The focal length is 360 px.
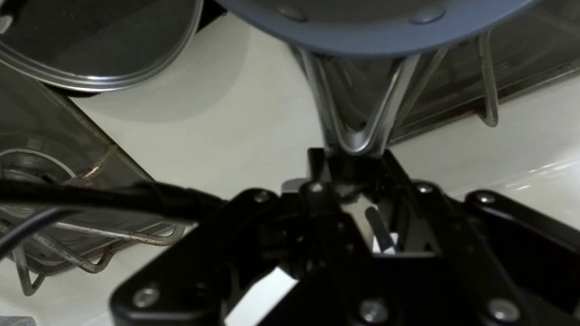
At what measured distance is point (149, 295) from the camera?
80 millimetres

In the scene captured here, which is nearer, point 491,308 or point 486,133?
point 491,308

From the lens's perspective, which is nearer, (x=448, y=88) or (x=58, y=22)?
(x=58, y=22)

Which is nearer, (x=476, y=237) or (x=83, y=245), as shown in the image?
(x=476, y=237)

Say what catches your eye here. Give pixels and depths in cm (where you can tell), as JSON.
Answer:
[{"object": "silvery metal handle", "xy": [358, 139], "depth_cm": 15.7}, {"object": "round grey pot", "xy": [377, 36]}]

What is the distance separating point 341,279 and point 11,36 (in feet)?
0.863

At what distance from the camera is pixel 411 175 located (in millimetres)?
324

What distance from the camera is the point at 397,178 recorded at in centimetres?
14.9

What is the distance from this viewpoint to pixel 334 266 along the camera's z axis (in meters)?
0.087

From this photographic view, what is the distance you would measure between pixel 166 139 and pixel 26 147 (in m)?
0.118

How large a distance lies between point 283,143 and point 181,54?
0.340 ft

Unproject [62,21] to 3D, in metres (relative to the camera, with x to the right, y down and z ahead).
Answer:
(-0.143, -0.089, 0.231)

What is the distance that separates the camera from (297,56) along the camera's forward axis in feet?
0.842

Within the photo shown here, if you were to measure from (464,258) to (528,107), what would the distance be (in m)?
0.253

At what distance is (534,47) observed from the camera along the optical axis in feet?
0.849

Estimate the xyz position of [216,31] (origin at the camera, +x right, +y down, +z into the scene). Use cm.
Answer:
(-5.0, -9.1, 25.0)

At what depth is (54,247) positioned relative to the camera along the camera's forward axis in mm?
357

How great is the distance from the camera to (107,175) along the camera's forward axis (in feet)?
1.071
